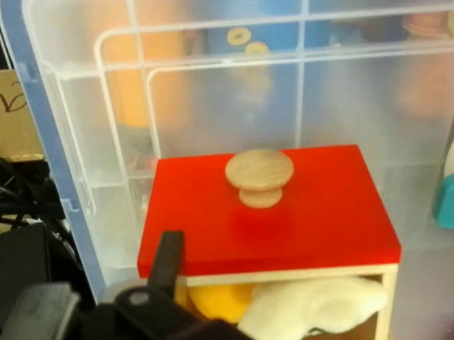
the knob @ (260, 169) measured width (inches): 1.2
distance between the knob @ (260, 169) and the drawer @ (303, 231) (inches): 1.4
